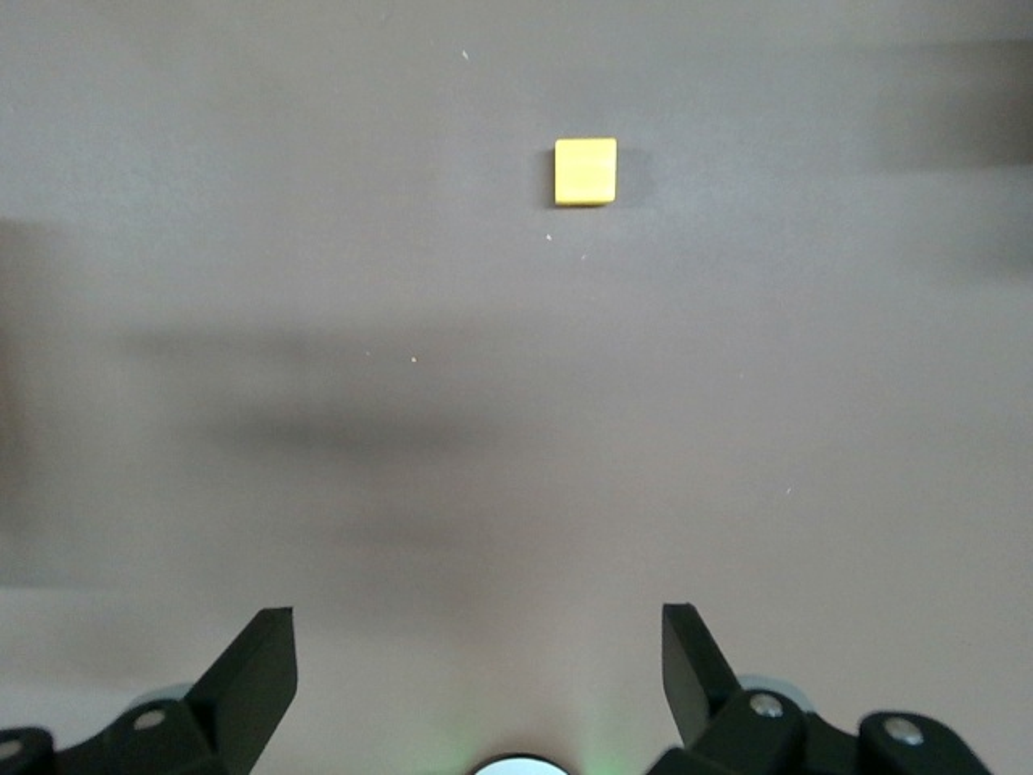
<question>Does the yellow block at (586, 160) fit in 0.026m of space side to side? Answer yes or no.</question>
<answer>no</answer>
